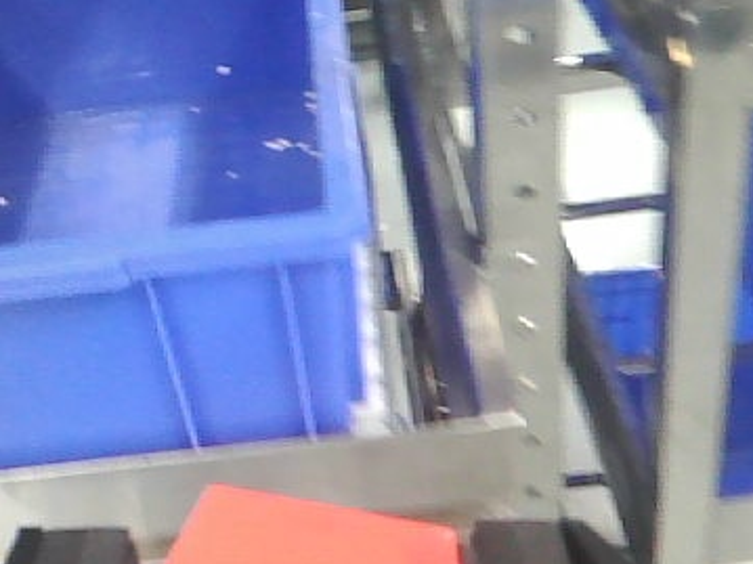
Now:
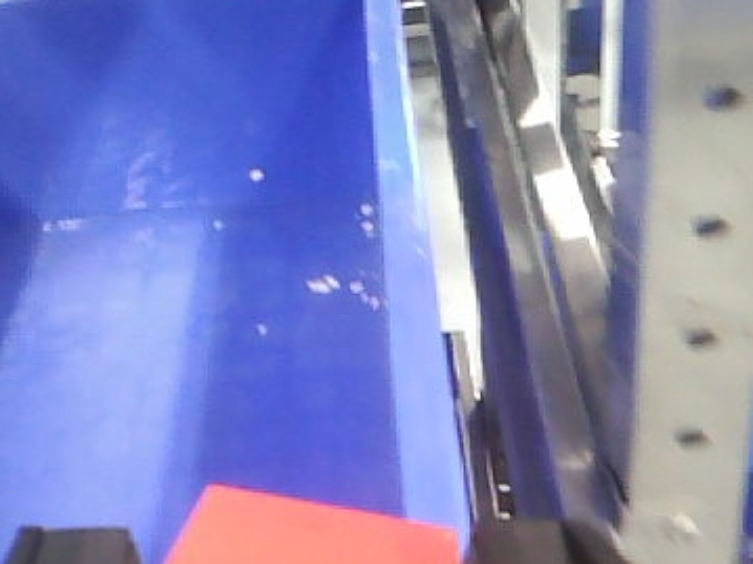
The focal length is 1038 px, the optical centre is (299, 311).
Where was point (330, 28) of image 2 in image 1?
out of view
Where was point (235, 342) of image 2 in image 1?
[212, 184]
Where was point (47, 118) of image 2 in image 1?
[59, 24]
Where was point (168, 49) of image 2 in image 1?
out of view
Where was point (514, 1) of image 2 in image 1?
out of view
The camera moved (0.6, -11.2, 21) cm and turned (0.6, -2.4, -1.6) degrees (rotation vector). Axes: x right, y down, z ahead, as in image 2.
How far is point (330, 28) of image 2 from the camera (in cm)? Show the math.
In image 1: out of view, so can't triangulate
Estimated depth ≈ 64.2 cm
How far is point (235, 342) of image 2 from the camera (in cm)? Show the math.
In image 1: (212, 184)
Lens distortion: small
Without the rotation = (212, 184) rotated by (-0.6, 2.4, 1.6) degrees = (259, 194)
Shift in y = 194 - 342 = -148 px
Pixels from centre = 194 - 311 = -117 px
Depth = (focal length * move down - pixels from centre * move ahead) / shift = (1038 * (-11.2) - (-117) * 21) / (-148) = (-11625.6 - (-2457)) / (-148) = -9168.6 / (-148) = 62.0 cm
